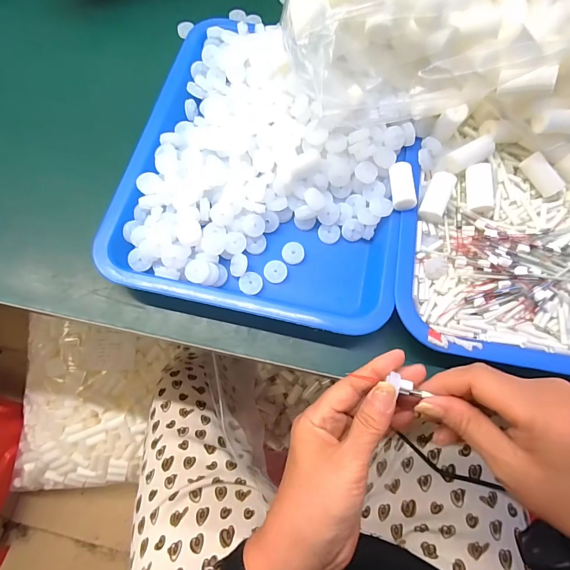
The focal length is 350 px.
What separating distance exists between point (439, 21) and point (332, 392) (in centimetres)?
29.4

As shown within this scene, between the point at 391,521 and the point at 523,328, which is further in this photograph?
the point at 391,521

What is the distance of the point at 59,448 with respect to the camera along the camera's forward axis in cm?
77.3

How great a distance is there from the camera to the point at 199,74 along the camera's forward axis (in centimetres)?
38.7

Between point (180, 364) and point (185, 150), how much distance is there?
404 mm

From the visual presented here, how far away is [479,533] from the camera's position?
37.2 centimetres

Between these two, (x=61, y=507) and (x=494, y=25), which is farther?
(x=61, y=507)

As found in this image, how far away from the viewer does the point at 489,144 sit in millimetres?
323

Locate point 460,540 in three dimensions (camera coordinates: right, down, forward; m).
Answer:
(0.185, 0.269, 0.374)

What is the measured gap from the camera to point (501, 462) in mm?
209

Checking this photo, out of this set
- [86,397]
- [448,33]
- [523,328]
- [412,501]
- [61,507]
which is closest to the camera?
[448,33]

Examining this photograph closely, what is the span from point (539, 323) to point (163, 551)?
460 millimetres

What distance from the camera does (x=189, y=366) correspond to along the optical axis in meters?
0.633

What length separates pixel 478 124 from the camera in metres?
0.338

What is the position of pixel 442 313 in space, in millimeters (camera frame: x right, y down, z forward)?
(137, 25, 309)

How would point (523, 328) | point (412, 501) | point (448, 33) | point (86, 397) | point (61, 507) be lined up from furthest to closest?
point (61, 507), point (86, 397), point (412, 501), point (523, 328), point (448, 33)

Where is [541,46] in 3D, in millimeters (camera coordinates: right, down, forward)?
(207, -192, 286)

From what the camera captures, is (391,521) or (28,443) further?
(28,443)

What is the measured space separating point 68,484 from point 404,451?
76.8cm

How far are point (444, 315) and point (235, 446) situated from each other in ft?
1.230

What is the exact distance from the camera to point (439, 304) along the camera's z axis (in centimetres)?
31.4

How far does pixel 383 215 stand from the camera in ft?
1.055

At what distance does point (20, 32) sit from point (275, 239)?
441 mm
